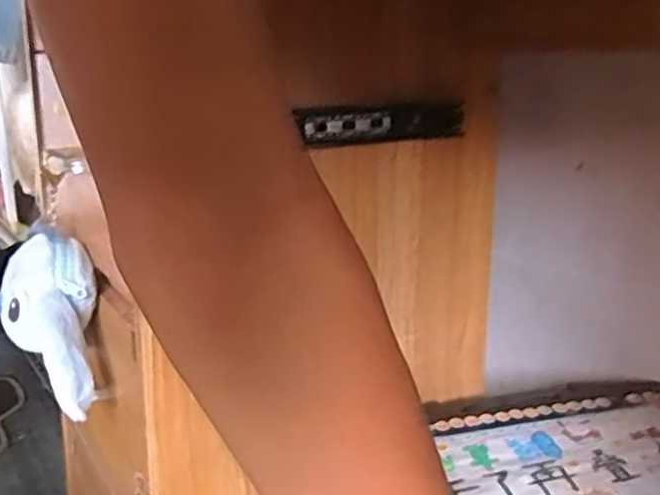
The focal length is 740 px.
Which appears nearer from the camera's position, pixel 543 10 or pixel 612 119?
pixel 543 10

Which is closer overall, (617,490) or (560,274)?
(617,490)

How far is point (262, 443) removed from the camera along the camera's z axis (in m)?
0.243

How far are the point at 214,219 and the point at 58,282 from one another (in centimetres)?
40.1

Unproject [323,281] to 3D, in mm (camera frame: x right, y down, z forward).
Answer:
(-2, 11, 232)

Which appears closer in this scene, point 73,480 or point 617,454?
point 617,454

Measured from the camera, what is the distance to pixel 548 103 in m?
0.765

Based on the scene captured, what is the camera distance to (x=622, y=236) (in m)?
0.715

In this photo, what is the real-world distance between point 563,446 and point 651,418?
0.088m

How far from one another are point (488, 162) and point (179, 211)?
45.4cm

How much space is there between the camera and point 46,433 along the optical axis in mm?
1287

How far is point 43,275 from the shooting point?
0.572 m

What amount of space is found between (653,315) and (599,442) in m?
0.175

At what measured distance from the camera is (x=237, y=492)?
56.6 cm

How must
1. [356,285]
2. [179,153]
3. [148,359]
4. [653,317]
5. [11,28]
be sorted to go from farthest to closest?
[11,28], [653,317], [148,359], [356,285], [179,153]

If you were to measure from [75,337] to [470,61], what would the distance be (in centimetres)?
38.5

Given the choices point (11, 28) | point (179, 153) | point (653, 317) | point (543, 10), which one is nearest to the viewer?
point (179, 153)

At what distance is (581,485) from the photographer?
525 mm

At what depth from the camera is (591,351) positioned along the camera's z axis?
741 mm

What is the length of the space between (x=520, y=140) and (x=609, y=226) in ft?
0.434

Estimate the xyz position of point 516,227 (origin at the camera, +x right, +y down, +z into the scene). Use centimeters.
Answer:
(19.9, -2.2, 79.3)

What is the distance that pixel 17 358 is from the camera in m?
1.704

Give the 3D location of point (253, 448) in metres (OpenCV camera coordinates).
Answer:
(-0.026, 0.067, 0.245)
